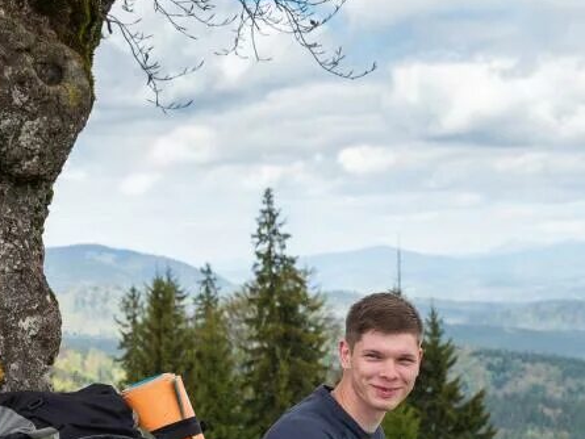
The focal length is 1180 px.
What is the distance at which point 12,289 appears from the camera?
27.8 ft

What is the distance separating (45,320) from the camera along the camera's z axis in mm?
8668

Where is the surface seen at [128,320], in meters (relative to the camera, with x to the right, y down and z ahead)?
(-8.71, 5.38, 62.91)

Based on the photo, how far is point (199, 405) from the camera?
167 feet

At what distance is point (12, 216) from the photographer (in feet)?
28.0

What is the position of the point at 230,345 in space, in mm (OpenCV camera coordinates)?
(-3038, 6224, 58121)

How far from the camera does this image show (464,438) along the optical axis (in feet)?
189

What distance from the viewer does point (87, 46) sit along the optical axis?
9275mm

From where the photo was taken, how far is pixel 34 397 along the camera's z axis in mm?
7417

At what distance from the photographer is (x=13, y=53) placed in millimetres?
8185

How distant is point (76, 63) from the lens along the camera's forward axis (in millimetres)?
8558

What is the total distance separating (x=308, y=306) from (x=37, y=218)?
149 ft

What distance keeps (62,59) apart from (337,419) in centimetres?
337

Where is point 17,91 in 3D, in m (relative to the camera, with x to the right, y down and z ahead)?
(-1.85, -0.86, 8.15)
